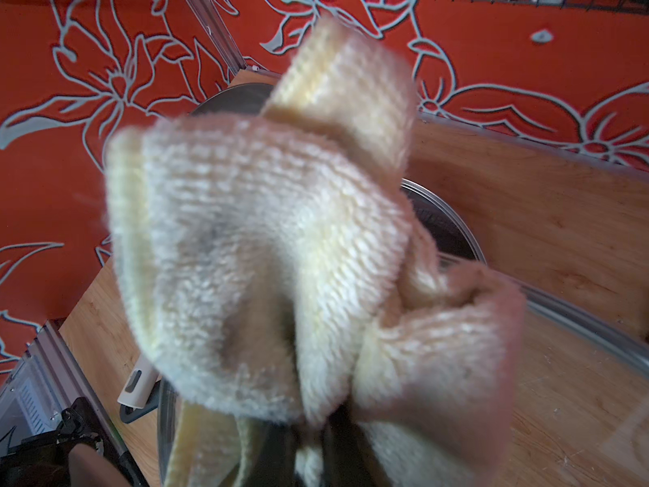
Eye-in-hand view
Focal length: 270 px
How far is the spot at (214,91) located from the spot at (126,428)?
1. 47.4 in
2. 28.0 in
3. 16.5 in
2
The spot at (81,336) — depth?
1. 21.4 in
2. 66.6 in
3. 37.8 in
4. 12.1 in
1
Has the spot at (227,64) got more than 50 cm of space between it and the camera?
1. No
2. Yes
2
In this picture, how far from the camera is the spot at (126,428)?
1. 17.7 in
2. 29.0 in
1
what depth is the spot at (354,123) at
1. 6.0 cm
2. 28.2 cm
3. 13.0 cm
1
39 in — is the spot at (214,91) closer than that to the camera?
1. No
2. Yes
2
